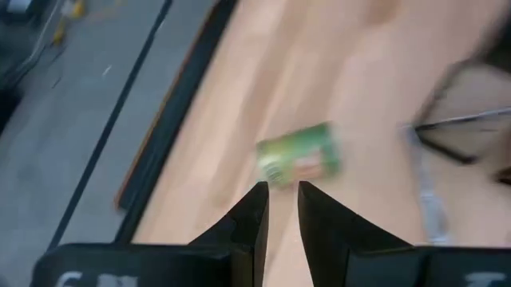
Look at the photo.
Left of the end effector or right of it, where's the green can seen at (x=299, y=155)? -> right
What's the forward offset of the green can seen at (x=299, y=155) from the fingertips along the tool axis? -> 19.7 cm
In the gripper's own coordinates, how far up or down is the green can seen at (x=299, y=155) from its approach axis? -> down: 6.3 cm
